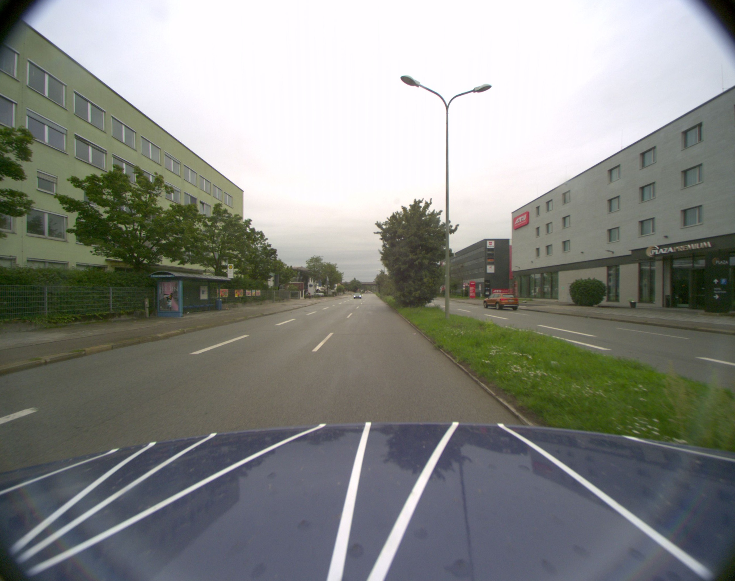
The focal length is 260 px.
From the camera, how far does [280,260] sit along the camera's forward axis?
40.2 meters

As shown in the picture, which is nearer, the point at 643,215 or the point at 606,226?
the point at 643,215

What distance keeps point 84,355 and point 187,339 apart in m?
3.04

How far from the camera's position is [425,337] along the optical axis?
8239 millimetres

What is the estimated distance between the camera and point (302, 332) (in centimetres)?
1093

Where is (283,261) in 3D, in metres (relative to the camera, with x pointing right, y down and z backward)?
(-12.89, -4.77, -38.81)

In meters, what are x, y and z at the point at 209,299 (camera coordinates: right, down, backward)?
(-12.17, 0.47, -19.65)

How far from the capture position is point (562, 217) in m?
33.7

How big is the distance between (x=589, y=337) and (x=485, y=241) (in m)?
48.5

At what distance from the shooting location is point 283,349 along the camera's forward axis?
7.72 metres

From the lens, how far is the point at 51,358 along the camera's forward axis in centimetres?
680

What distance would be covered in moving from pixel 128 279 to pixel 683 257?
38527 millimetres

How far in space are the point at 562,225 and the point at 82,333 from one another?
147 ft

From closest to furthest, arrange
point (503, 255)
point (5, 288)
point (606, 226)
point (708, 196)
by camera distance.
point (5, 288)
point (708, 196)
point (606, 226)
point (503, 255)

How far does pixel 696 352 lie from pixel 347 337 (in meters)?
10.4

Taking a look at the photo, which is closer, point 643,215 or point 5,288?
point 5,288

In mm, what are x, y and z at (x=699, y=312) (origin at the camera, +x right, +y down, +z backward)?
(22512, 1283, -17569)

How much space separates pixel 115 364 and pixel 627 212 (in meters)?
37.8

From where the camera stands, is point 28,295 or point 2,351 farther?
point 28,295

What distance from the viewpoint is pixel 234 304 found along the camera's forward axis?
2372 cm

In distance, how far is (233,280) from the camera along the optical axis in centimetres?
2471

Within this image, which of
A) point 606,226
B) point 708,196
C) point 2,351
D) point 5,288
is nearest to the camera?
point 2,351

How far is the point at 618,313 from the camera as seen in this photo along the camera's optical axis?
1807 cm
